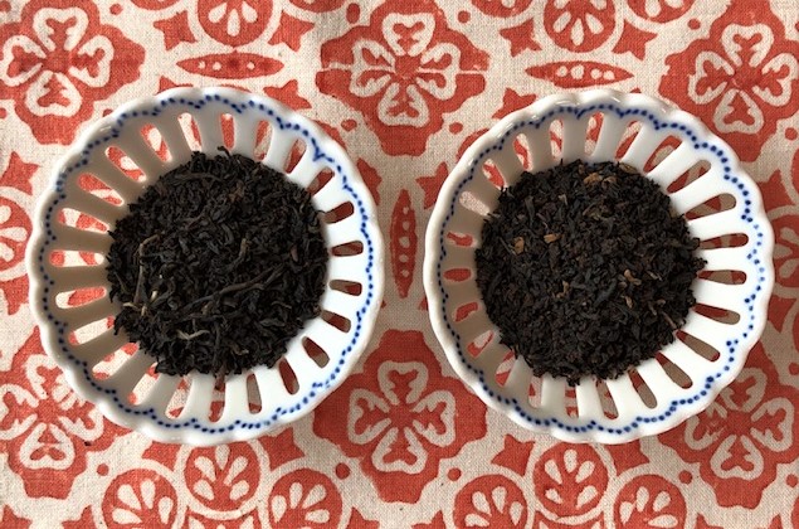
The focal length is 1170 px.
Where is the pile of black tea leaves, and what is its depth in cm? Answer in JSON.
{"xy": [586, 270], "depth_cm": 38.7}
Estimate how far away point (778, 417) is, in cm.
42.5
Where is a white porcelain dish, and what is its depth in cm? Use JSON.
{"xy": [107, 202], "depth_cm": 41.3}
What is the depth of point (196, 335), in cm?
39.5
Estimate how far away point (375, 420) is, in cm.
42.6
